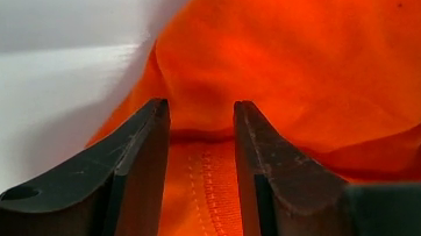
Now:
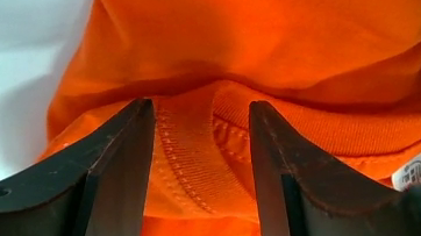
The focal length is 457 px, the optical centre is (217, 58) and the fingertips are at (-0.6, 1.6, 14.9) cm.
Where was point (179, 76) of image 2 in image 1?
[217, 131]
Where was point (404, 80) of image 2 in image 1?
[406, 153]
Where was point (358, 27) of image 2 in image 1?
[376, 105]
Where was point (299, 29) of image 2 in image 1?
[325, 103]
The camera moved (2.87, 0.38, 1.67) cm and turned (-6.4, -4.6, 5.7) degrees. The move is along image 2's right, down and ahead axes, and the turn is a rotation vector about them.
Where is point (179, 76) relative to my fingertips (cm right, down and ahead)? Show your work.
Match in image 1: (217, 131)
Lens distortion: small
With the camera's turn undone = (217, 131) rotated by (6.4, 4.6, -5.7) degrees = (258, 77)
Parallax in x = 258 - 179 = 79 px
Pixels from centre = 258 - 217 = 41 px
Depth = (focal length * move right - pixels from centre * move ahead) / parallax = (457 * 2.87 - 41 * 1.67) / 79 = (1311.59 - 68.47) / 79 = 1243.12 / 79 = 15.7 cm
Right of the camera = (x - centre x) * depth / focal length = (179 - 217) * 15.7 / 457 = -1.3 cm
Down from the camera = (y - centre y) * depth / focal length = (76 - 58) * 15.7 / 457 = 0.6 cm
From the fingertips = (right, down, depth) - fingertips = (-1.3, 0.6, 15.7) - (-0.6, 1.6, 14.9) = (-0.7, -1.0, 0.8) cm
Would closing now pinch that exact spot? maybe
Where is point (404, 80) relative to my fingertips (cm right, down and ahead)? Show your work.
Match in image 1: (406, 153)
Lens distortion: small
With the camera's turn undone = (406, 153) rotated by (6.4, 4.6, -5.7) degrees = (454, 82)
Parallax in x = 454 - 404 = 50 px
Pixels from centre = 454 - 217 = 237 px
Depth = (focal length * move right - pixels from centre * move ahead) / parallax = (457 * 2.87 - 237 * 1.67) / 50 = (1311.59 - 395.79) / 50 = 915.8 / 50 = 18.3 cm
Right of the camera = (x - centre x) * depth / focal length = (404 - 217) * 18.3 / 457 = 7.5 cm
Down from the camera = (y - centre y) * depth / focal length = (80 - 58) * 18.3 / 457 = 0.9 cm
From the fingertips = (right, down, depth) - fingertips = (7.5, 0.9, 18.3) - (-0.6, 1.6, 14.9) = (8.1, -0.7, 3.4) cm
Would closing now pinch that exact spot? no
